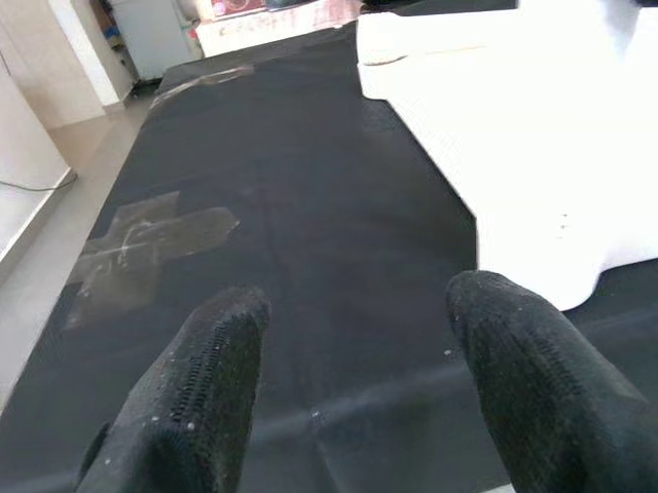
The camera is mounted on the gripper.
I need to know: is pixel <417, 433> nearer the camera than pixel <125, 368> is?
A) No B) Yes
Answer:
B
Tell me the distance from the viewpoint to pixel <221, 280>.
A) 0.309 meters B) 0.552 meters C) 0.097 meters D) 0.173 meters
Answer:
A
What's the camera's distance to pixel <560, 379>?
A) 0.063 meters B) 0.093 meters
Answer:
A
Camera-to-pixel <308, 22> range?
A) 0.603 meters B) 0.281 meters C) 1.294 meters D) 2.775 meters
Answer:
C
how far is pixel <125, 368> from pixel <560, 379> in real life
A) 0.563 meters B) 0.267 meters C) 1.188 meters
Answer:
B
